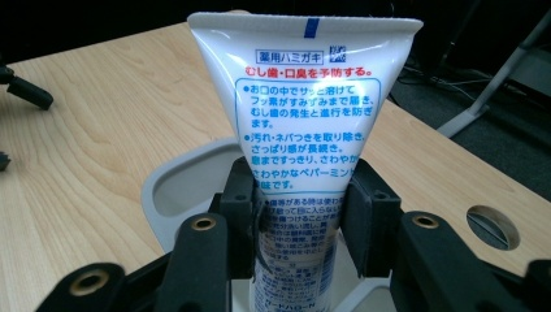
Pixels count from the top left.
Operator: From this vantage point, how far off is point (30, 118)? I need it in m. No need to be exact. Number only.
Robot: 0.33
Operator: How far are point (74, 252) and point (356, 68) from each other? I need it in m. No need to be exact. Number only.
Robot: 0.27
Operator: Is the gap between the camera and point (356, 298) smaller than 0.09 m?
Robot: no
Operator: How far back is point (463, 18) relative to point (191, 138), as seen by the camera? I need it in m. No need to be exact. Number only.
Robot: 1.29
Operator: Of point (356, 68) and point (107, 219), which lies nearer to the camera?
Robot: point (356, 68)
Operator: Report the point-to-point distance between point (30, 118) and point (356, 298). I need it in m. No need to be exact. Number only.
Robot: 0.40
Operator: camera to point (74, 252) distance pls
I need it in m. No need to be exact. Number only.
Robot: 0.23
Operator: how far is point (107, 219) from point (191, 138) in real life
I need it in m. No need to be exact. Number only.
Robot: 0.12
